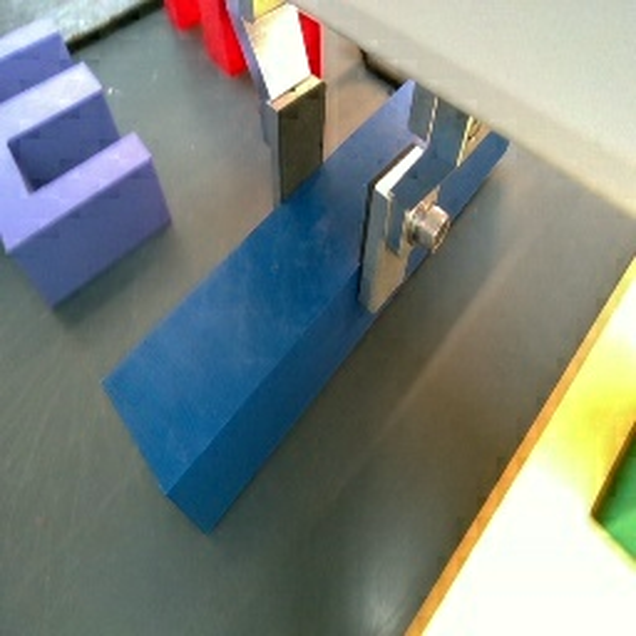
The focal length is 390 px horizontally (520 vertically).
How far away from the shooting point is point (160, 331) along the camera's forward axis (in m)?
0.134

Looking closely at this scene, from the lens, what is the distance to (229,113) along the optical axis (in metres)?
0.246

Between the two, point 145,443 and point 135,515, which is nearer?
point 145,443

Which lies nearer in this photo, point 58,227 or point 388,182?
point 388,182

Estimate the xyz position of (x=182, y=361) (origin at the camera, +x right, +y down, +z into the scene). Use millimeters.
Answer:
(-42, 10, 129)

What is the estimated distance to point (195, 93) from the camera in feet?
0.852

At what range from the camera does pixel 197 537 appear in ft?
0.438

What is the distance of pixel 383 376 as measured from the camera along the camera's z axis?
15.8cm

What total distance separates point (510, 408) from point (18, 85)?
1.026 feet

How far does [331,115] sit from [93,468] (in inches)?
7.56

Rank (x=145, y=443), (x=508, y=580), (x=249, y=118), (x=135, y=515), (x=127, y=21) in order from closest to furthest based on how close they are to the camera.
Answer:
(x=508, y=580), (x=145, y=443), (x=135, y=515), (x=249, y=118), (x=127, y=21)

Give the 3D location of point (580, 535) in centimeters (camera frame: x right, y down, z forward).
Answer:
(5.5, 3.3, 7.9)

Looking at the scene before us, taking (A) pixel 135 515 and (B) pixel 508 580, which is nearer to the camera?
(B) pixel 508 580

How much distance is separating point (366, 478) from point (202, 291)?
7.8 cm

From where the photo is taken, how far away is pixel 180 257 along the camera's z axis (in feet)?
0.633

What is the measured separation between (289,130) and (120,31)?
0.799 ft

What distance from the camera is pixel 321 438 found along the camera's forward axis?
14.7 centimetres

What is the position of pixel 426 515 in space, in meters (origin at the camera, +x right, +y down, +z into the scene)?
(0.040, 0.050, 0.133)

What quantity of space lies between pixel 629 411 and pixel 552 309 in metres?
0.086

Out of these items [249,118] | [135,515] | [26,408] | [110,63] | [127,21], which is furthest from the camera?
[127,21]

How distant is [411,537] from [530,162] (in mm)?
169

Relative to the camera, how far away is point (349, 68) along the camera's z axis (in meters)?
0.263

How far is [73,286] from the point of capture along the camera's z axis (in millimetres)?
186
